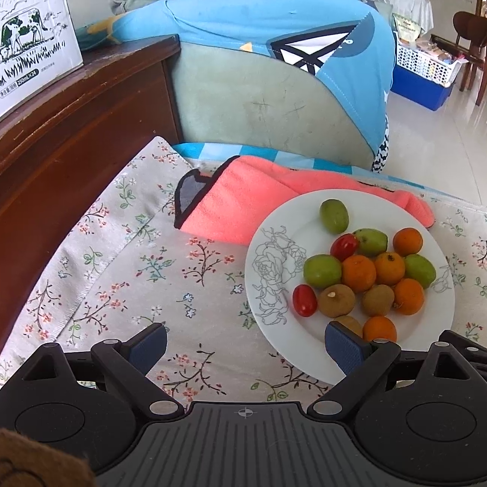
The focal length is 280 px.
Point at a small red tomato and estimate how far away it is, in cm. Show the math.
Pixel: (303, 296)
Edge pixels: (304, 284), (304, 316)
Apparent span = 316 − 284 = 32 px
Physical span ≈ 2.6 cm
Depth = focal length × physical span / apparent span = 280 × 2.6 / 32 = 22.8 cm
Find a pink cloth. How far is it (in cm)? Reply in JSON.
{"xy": [249, 188], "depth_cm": 29.4}
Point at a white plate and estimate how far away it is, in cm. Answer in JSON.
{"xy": [293, 234], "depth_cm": 26.7}
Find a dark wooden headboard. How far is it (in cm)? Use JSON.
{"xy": [16, 198], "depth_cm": 19.6}
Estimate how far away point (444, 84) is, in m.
1.026
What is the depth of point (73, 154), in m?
0.249
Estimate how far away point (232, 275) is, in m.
0.262
